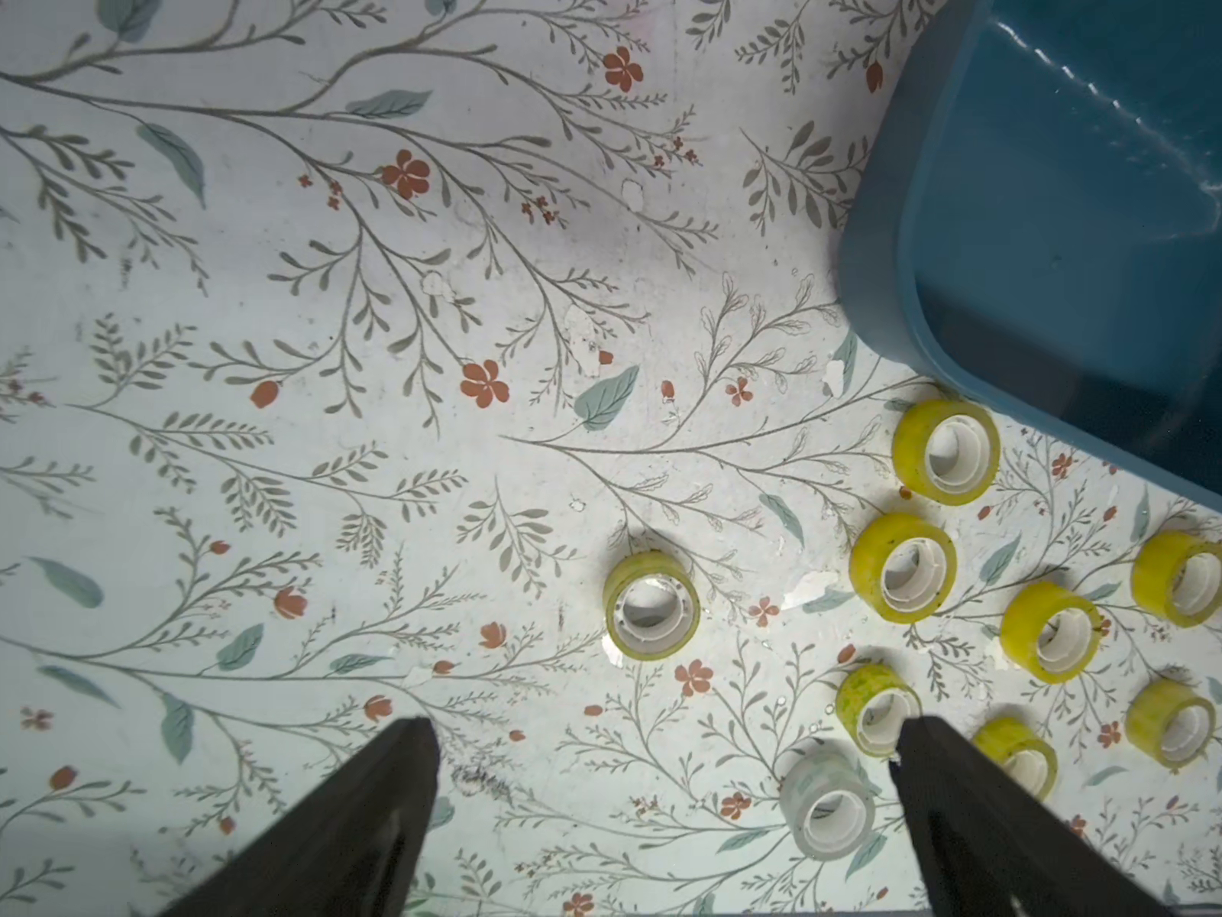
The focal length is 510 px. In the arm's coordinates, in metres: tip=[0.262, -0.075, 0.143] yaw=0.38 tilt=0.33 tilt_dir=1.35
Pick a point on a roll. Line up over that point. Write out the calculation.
Roll: at (902, 562)
Going straight down, the gripper lands at: (622, 507)
Gap right in the image ≈ 0.145 m
Gap up in the image ≈ -0.036 m
Image right, in the arm's axes = (cos(yaw), sin(yaw)) = (cos(0.38), sin(0.38)) = (0.929, 0.371)
Image up, in the arm's axes = (-sin(yaw), cos(yaw)) = (-0.371, 0.929)
Move = gap right · image right + gap up · image up = 0.145 · (0.929, 0.371) + (-0.036) · (-0.371, 0.929) = (0.148, 0.020) m
Goal = tip + move = (0.262, -0.075) + (0.148, 0.020) = (0.410, -0.055) m
Distance to move = √(0.148² + 0.020²) = 0.149 m
Lined up before the move (within 0.02 m)? 0.149 ≥ 0.02, so no
